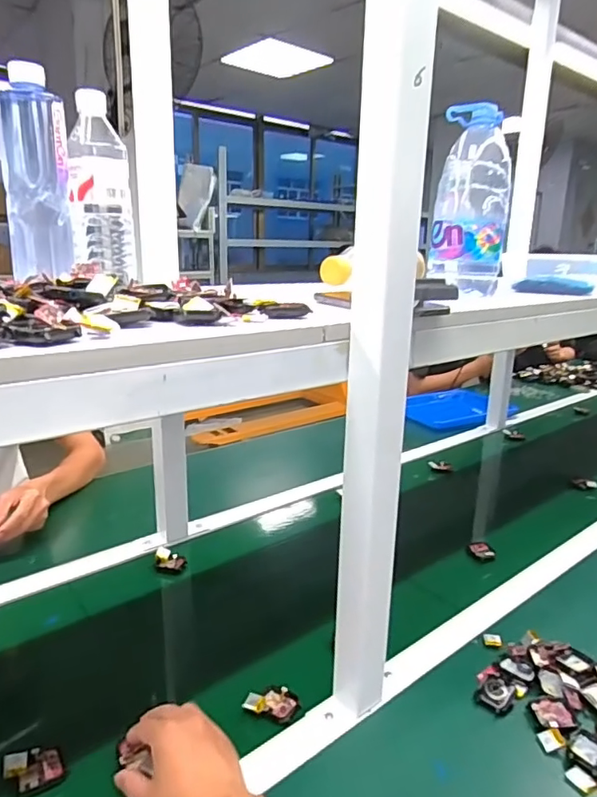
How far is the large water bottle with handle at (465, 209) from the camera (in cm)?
73.6
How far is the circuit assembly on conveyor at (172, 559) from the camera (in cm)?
84.7
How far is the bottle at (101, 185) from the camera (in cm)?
63.4
